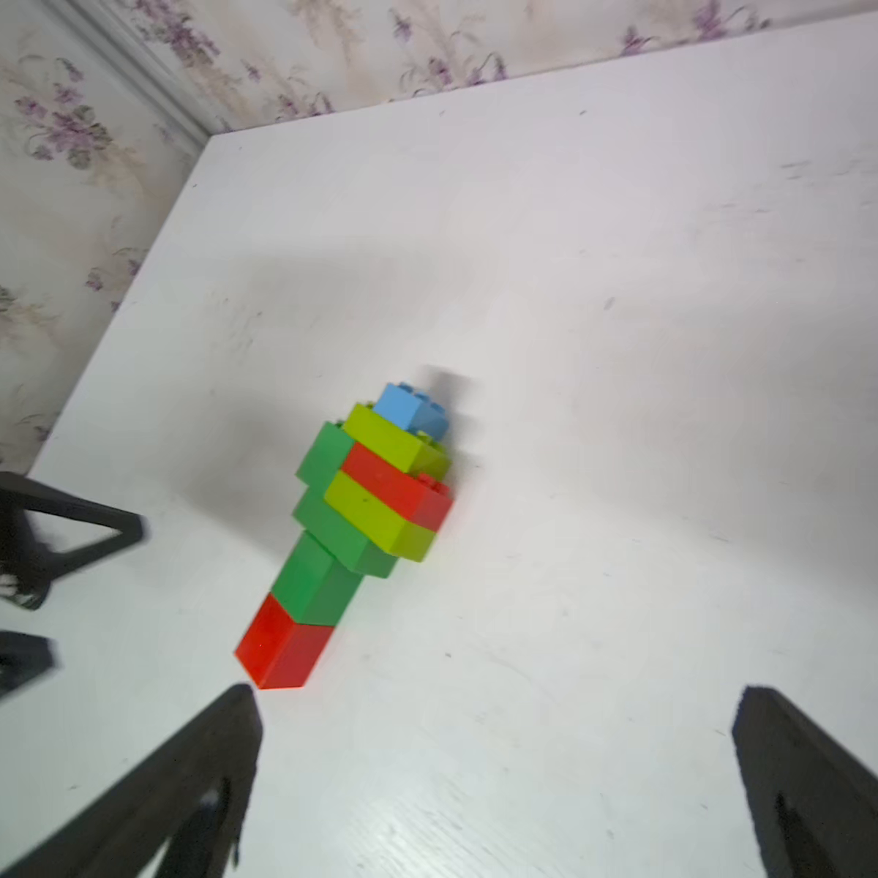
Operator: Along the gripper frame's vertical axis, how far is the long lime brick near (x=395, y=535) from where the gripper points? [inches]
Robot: Shift 3.0 in down.
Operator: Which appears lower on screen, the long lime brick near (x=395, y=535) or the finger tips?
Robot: In the photo, the finger tips appear lower than the long lime brick near (x=395, y=535).
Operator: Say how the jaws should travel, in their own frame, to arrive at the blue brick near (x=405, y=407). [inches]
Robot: The TCP reaches the blue brick near (x=405, y=407) after a tool-frame translation of 2.1 in to the left, 1.1 in down and 8.1 in forward.
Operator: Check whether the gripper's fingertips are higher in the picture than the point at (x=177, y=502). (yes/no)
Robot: No.
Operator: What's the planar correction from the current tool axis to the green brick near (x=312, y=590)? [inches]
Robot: Move the gripper 4.1 in to the left and 4.4 in down.
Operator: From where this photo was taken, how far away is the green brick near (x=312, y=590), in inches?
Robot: Estimated at 11.1 in.
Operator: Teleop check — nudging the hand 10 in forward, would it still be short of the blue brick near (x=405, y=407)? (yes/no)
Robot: no
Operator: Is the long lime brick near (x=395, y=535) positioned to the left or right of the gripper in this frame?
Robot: That's left.
